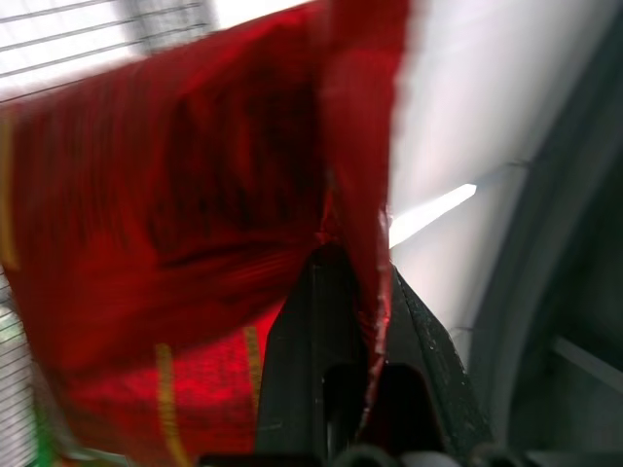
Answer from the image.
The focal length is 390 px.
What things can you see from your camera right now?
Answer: I can see a shiny red packet, dark gripper fingers, a pale surface and a white wire grid.
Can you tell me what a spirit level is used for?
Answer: A spirit level is used to check whether a surface is perfectly horizontal or vertical.
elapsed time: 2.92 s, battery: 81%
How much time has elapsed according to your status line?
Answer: The elapsed time is 2.92 seconds.
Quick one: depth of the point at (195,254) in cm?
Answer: 9.9cm
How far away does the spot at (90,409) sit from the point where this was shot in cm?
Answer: 10.3cm
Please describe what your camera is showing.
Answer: A shiny red packet with yellowish marks fills much of the view, right by the dark gripper fingers, with a pale surface and a dark edge to the right.
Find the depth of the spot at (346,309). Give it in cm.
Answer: 7.1cm
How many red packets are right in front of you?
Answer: There is one red packet in front of me.
